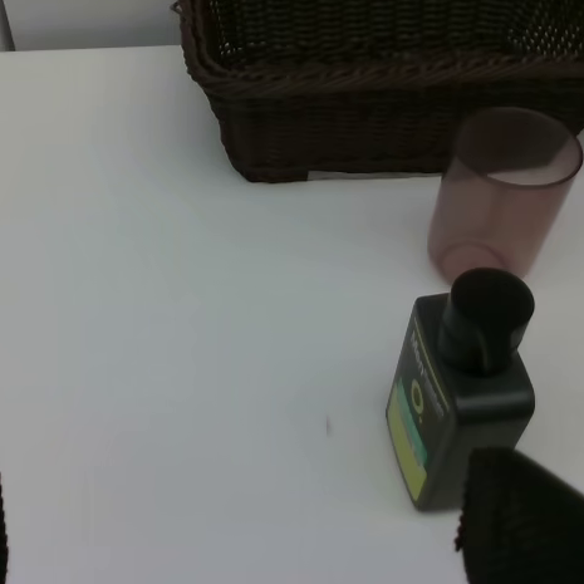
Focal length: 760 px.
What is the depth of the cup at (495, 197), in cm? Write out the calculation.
Actual size ≈ 6.5 cm
Edge pixels: (444, 173), (552, 224)
Size in pixels = √((552 - 444)² + (224 - 173)²) = 119 px
Depth = focal length · actual size / size in pixels = 760 · 6.5 / 119 = 41.5 cm
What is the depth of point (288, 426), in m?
0.419
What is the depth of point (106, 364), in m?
0.448
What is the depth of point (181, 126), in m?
0.593
